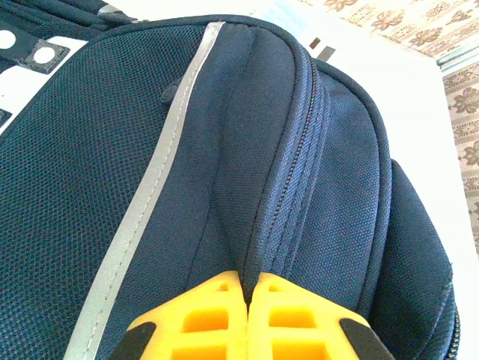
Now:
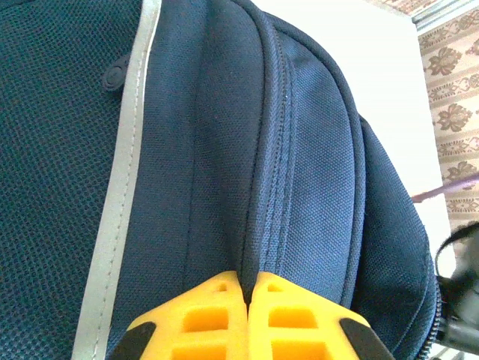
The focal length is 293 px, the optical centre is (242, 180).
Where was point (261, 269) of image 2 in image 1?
moved
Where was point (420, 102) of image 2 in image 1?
[445, 137]
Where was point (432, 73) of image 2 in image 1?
[457, 111]
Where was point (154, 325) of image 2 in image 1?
on the gripper
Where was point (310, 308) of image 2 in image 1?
on the gripper
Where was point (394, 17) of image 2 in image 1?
[419, 59]
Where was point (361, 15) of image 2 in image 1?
[388, 57]
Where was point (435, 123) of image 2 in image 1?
[460, 158]
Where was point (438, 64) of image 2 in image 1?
[462, 103]
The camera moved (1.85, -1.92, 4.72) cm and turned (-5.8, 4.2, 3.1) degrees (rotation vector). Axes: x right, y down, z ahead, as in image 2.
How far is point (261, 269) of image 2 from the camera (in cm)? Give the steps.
Same point in image 1: it moved, so can't triangulate
Depth by eye ≈ 8.8 cm
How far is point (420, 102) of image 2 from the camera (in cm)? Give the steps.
Same point in image 1: (445, 137)
Lens distortion: small
Without the rotation = (445, 137) rotated by (5.8, -4.2, -3.1) degrees = (415, 99)
Shift in x = 415 - 420 = -5 px, too small to triangulate
Depth by eye ≈ 66.4 cm
